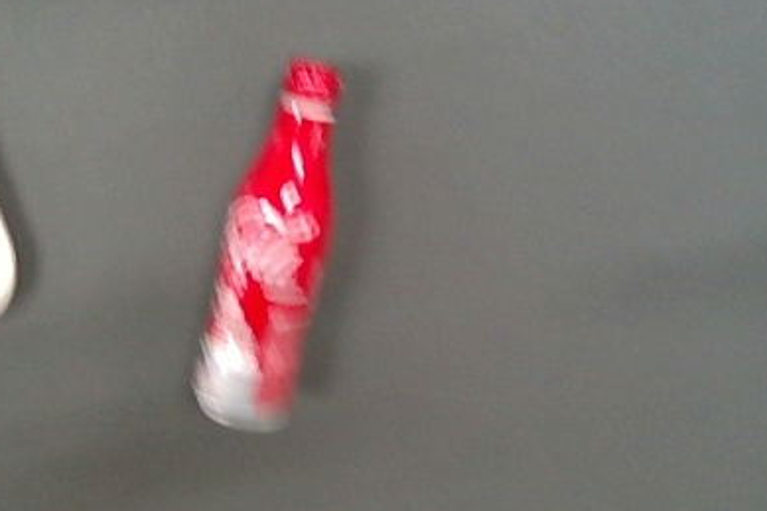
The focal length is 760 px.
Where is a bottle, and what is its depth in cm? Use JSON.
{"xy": [277, 233], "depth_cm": 37.7}
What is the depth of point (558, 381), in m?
0.436
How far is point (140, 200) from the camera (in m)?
0.411
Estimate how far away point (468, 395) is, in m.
0.440
